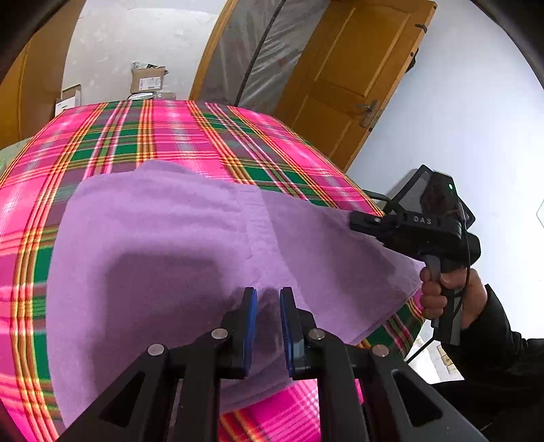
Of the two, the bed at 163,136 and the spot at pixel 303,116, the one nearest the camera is the bed at 163,136.
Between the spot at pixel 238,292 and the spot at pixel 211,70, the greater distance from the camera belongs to the spot at pixel 211,70.
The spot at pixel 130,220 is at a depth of 12.9 centimeters.
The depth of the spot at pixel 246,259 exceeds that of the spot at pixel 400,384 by 10.0 centimeters.
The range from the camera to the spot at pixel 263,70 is 136.3 centimeters.
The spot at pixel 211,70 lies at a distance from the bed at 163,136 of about 142.8 centimeters.
